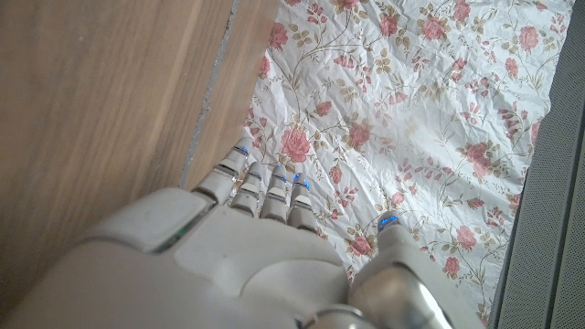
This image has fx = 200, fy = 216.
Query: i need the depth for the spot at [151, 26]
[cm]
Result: About 13.9 centimetres.
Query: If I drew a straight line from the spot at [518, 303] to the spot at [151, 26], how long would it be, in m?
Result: About 1.733 metres.
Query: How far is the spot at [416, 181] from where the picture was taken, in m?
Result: About 0.576 metres.
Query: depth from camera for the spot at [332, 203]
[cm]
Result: About 54.0 centimetres.
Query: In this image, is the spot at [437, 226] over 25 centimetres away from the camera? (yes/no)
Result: Yes.
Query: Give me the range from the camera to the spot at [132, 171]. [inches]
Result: About 6.4 inches.
